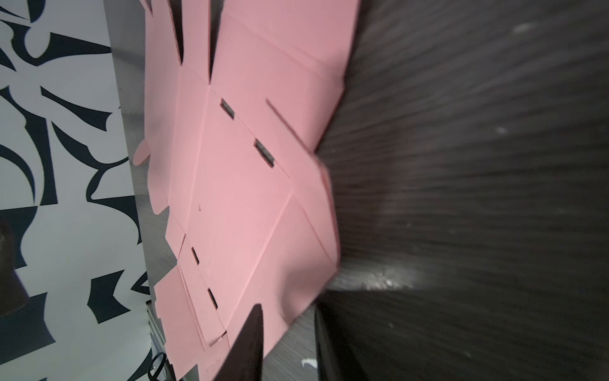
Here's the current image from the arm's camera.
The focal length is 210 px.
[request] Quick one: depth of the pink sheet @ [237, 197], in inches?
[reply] Its depth is about 4.9 in.
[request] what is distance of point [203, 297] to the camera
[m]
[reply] It's about 0.196 m away.
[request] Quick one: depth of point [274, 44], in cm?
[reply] 8.1 cm or so.
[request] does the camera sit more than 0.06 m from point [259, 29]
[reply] Yes
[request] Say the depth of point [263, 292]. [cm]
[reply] Roughly 12.5 cm from the viewpoint.
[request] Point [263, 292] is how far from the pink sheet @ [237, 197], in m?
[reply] About 0.054 m apart.
